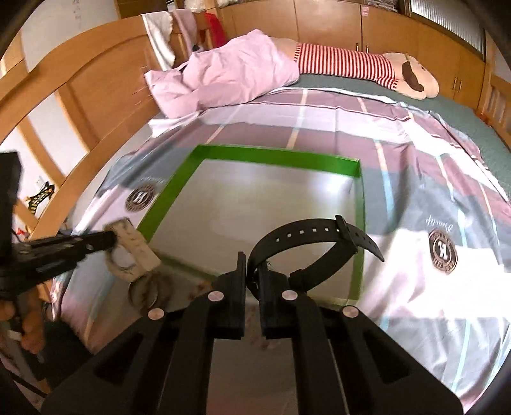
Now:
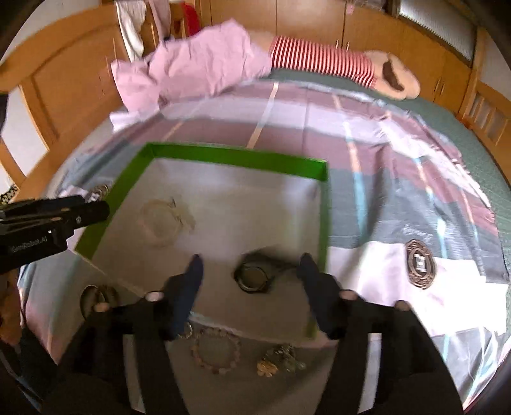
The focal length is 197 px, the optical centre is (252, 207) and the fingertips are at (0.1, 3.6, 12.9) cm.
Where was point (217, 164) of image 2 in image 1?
[262, 164]
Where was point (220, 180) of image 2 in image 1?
[265, 178]
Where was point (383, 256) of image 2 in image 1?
[410, 242]
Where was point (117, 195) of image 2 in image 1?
[171, 191]
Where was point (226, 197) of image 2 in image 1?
[271, 193]
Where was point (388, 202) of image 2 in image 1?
[413, 196]
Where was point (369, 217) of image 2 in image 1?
[397, 209]
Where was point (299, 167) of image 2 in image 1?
[335, 165]
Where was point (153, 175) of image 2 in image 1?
[202, 173]
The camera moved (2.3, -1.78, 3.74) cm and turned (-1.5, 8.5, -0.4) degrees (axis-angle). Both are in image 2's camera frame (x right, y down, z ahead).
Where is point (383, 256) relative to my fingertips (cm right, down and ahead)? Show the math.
In image 1: (410, 242)
Lens distortion: large, but it has little effect on this depth
With the camera's turn undone = (410, 242) rotated by (1.5, -8.5, 0.4) degrees = (366, 234)
Disparity in y = 234 - 256 = -22 px
Pixels from centre = 234 - 207 = 27 px
Depth = (focal length * move down - pixels from centre * move ahead) / disparity = (197 * (-1.78) - 27 * 3.74) / (-22) = (-350.66 - 100.98) / (-22) = -451.64 / (-22) = 20.5 cm
Right of the camera ≈ 16.7 cm
Down from the camera ≈ 6.2 cm
From the fingertips = (right, down, depth) - fingertips = (16.7, 6.2, 20.5) - (0.1, 3.6, 12.9) = (16.6, 2.6, 7.6) cm
Between the fingers? no
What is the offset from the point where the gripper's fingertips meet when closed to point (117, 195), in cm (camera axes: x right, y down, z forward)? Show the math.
In image 1: (171, 191)
Lens distortion: too large to triangulate
Depth by eye ≈ 22.9 cm
Right of the camera ≈ -19.0 cm
Down from the camera ≈ -1.7 cm
From the fingertips = (right, down, depth) - fingertips = (-19.0, -1.7, 22.9) - (0.1, 3.6, 12.9) = (-19.1, -5.3, 10.0) cm
Between the fingers? no
